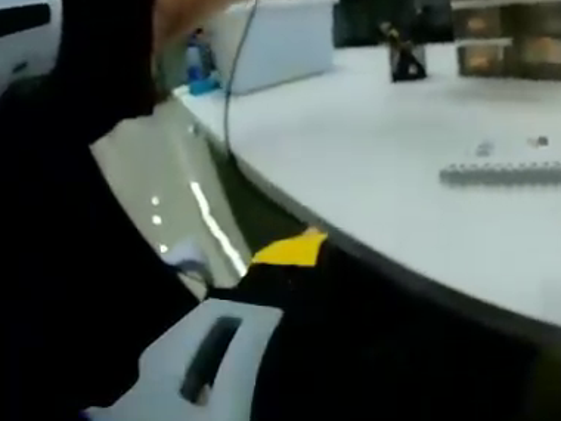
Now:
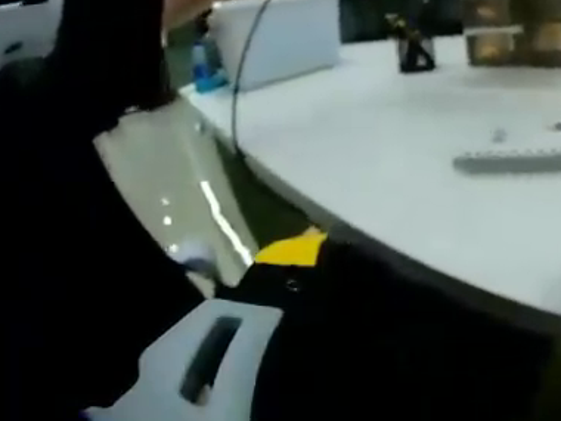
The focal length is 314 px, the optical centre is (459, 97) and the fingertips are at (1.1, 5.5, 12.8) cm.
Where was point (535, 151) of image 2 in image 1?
[518, 165]
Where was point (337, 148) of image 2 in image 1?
[329, 157]
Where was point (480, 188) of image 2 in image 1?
[467, 200]
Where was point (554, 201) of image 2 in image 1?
[537, 214]
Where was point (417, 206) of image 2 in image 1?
[407, 216]
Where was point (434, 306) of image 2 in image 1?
[430, 313]
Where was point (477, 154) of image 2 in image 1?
[462, 167]
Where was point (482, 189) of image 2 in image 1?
[468, 202]
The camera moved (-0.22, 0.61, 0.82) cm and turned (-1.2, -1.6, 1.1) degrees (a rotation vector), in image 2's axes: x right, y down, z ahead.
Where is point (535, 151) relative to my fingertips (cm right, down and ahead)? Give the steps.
In image 1: (518, 165)
Lens distortion: small
With the camera's turn undone = (518, 165) rotated by (1.2, 1.6, -1.1) degrees = (528, 157)
Parallax in x = 528 − 535 = -7 px, too small to triangulate
Depth by eye ≈ 20.5 cm
Right of the camera ≈ 5.1 cm
Down from the camera ≈ 3.6 cm
From the fingertips = (right, down, depth) − fingertips = (5.1, 3.6, 20.5) − (1.1, 5.5, 12.8) = (4.0, -1.9, 7.7) cm
Would the fingertips close on that exact spot? no
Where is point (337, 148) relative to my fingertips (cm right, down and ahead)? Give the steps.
In image 1: (329, 157)
Lens distortion: small
With the camera's turn undone = (329, 157) rotated by (1.2, 1.6, -1.1) degrees = (341, 152)
Parallax in x = 341 − 337 = 4 px, too small to triangulate
Depth by eye ≈ 28.1 cm
Right of the camera ≈ -11.7 cm
Down from the camera ≈ 4.9 cm
From the fingertips = (right, down, depth) − fingertips = (-11.7, 4.9, 28.1) − (1.1, 5.5, 12.8) = (-12.8, -0.6, 15.3) cm
Would the fingertips close on that exact spot? no
